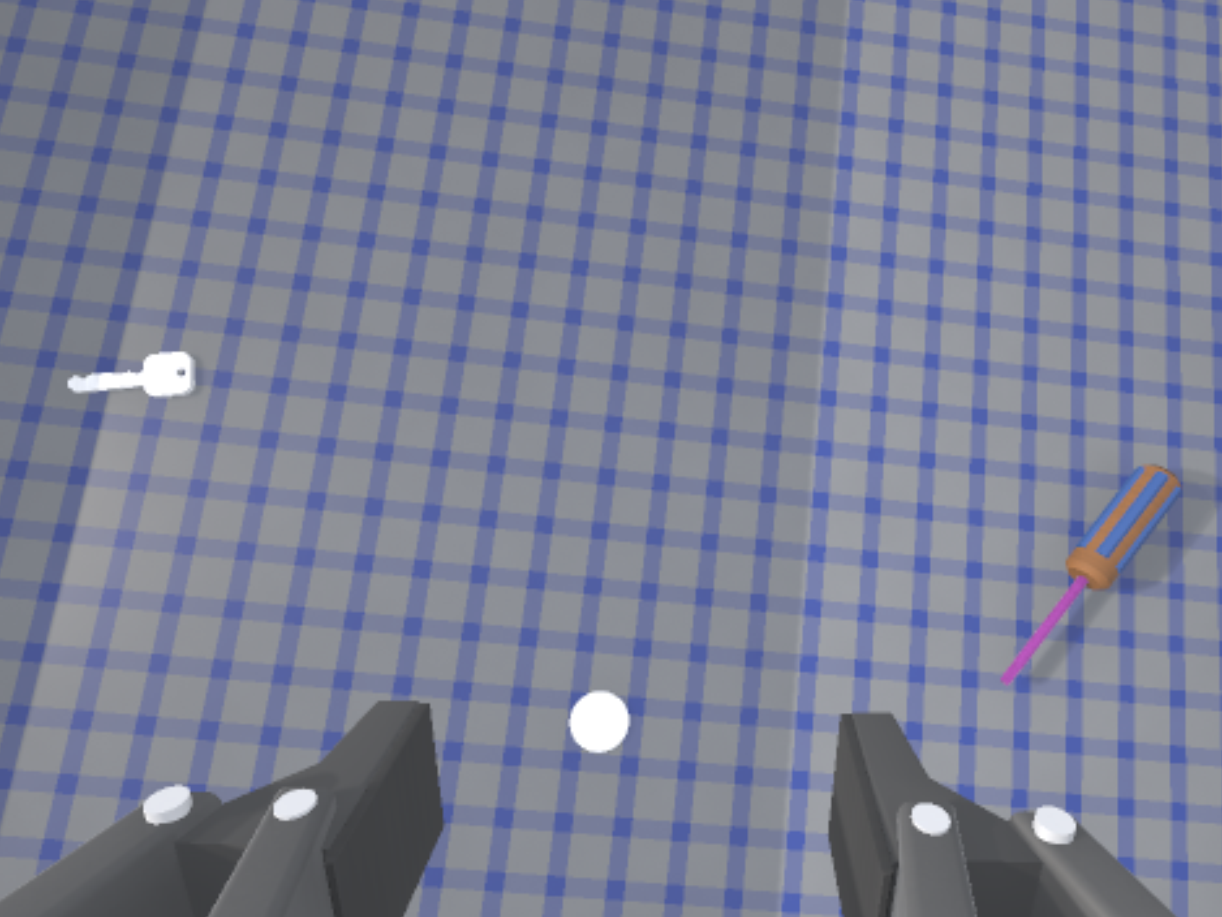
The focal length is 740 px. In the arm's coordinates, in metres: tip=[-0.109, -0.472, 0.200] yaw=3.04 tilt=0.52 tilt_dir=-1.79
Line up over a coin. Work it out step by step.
Coin: at (600, 722)
Where the gripper would land: (648, 670)
Error right in the image ≈ -0.020 m
Error up in the image ≈ -0.022 m
Image right, in the arm's axes = (cos(yaw), sin(yaw)) = (cos(3.04), sin(3.04)) = (-0.995, 0.101)
Image up, in the arm's axes = (-sin(yaw), cos(yaw)) = (-0.101, -0.995)
Move = error right × image right + error up × image up = -0.020 × (-0.995, 0.101) + (-0.022) × (-0.101, -0.995) = (0.022, 0.020) m
New position = tip + move = (-0.109, -0.472) + (0.022, 0.020) = (-0.087, -0.452) m
Length of the move = √(0.022² + 0.020²) = 0.030 m
Lined up already (within 0.02 m)? 0.030 ≥ 0.02, so no
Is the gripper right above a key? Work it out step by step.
Key: at (152, 376)
Where the gripper would land: (648, 670)
Error right in the image ≈ -0.225 m
Error up in the image ≈ 0.122 m
Image right, in the arm's axes = (cos(yaw), sin(yaw)) = (cos(3.04), sin(3.04)) = (-0.995, 0.101)
Image up, in the arm's axes = (-sin(yaw), cos(yaw)) = (-0.101, -0.995)
Move = error right × image right + error up × image up = -0.225 × (-0.995, 0.101) + 0.122 × (-0.101, -0.995) = (0.212, -0.144) m
New position = tip + move = (-0.109, -0.472) + (0.212, -0.144) = (0.103, -0.616) m
Length of the move = √(0.212² + (-0.144)²) = 0.256 m
Lined up (within 0.02 m)? 0.256 ≥ 0.02, so no
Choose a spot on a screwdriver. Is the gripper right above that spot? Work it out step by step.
Screwdriver: at (1108, 545)
Where the gripper would land: (648, 670)
Error right in the image ≈ 0.204 m
Error up in the image ≈ 0.060 m
Image right, in the arm's axes = (cos(yaw), sin(yaw)) = (cos(3.04), sin(3.04)) = (-0.995, 0.101)
Image up, in the arm's axes = (-sin(yaw), cos(yaw)) = (-0.101, -0.995)
Move = error right × image right + error up × image up = 0.204 × (-0.995, 0.101) + 0.060 × (-0.101, -0.995) = (-0.209, -0.039) m
New position = tip + move = (-0.109, -0.472) + (-0.209, -0.039) = (-0.318, -0.511) m
Length of the move = √((-0.209)² + (-0.039)²) = 0.213 m
Lined up (within 0.02 m)? 0.213 ≥ 0.02, so no
